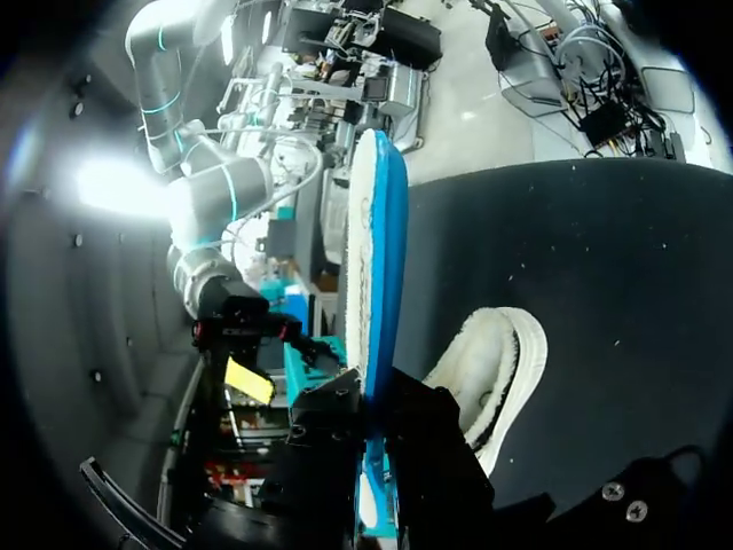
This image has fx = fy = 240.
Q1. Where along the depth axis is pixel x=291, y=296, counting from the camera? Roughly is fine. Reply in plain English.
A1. Its depth is about 1.5 metres.

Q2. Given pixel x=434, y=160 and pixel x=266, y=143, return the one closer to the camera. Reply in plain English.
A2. Pixel x=434, y=160, I think.

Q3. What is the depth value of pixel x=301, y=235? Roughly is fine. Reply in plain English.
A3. I'd say 1.6 metres.

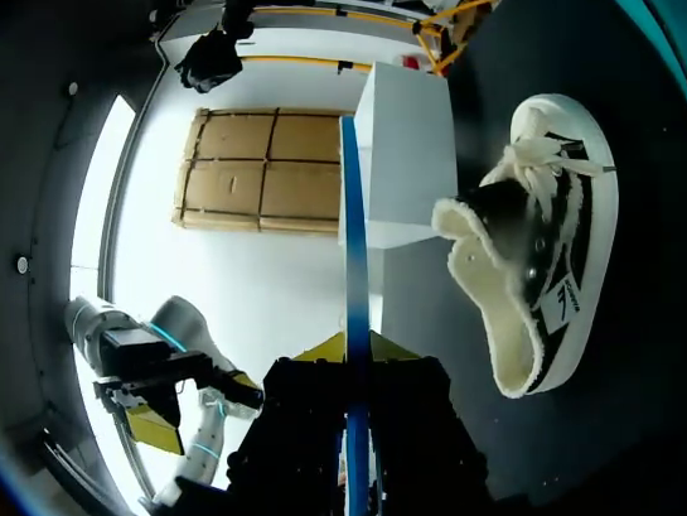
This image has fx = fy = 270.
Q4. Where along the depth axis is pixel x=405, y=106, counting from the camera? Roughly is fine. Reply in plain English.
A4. Its depth is about 0.4 metres.

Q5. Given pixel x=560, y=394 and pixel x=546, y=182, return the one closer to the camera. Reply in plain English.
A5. Pixel x=546, y=182, I think.

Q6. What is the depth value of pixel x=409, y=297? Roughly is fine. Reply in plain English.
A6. I'd say 0.6 metres.

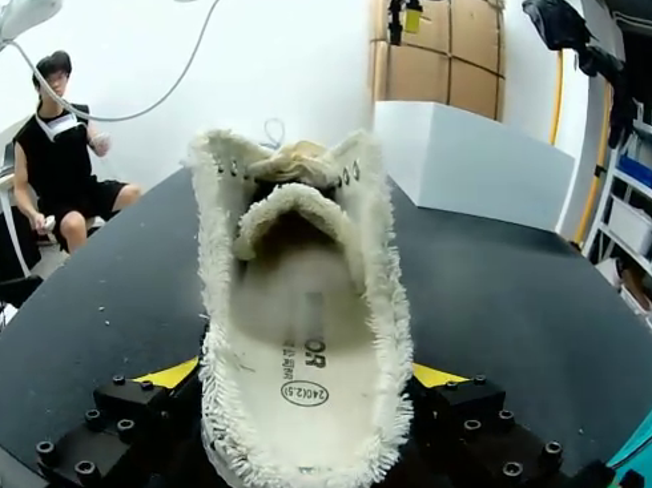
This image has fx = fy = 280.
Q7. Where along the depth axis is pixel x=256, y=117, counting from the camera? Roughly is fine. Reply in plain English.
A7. Its depth is about 1.4 metres.

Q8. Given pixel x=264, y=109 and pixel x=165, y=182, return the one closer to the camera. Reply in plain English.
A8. Pixel x=165, y=182, I think.

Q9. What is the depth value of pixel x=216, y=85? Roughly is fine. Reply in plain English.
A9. I'd say 1.3 metres.

